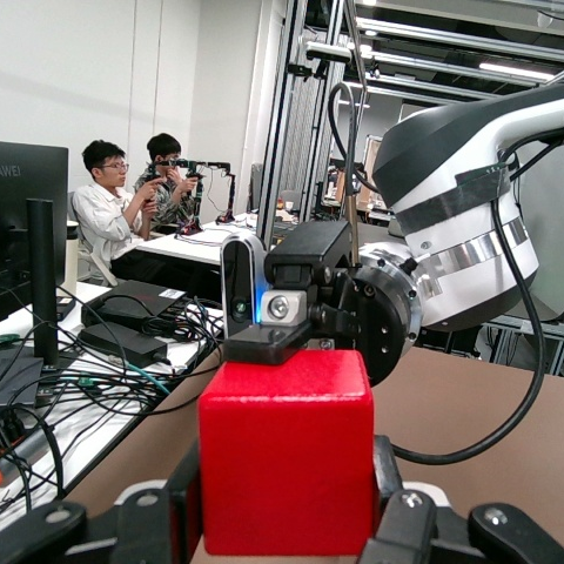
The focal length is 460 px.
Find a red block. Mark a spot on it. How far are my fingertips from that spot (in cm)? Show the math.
Where the fingertips would meet: at (291, 459), depth ≈ 16.4 cm
Red block: at (286, 431), depth ≈ 12.7 cm
Forward = object depth − fingertip depth = 12.7 − 16.4 = -3.7 cm
Right of the fingertips ≈ 0.1 cm
Down from the fingertips ≈ -2.2 cm
Total distance = √(forward² + right² + down²) = √((-3.7)² + 0.1² + (-2.2)²) = 4.3 cm
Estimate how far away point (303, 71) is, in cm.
119.3
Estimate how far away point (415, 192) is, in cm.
36.6
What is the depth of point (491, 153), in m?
0.355
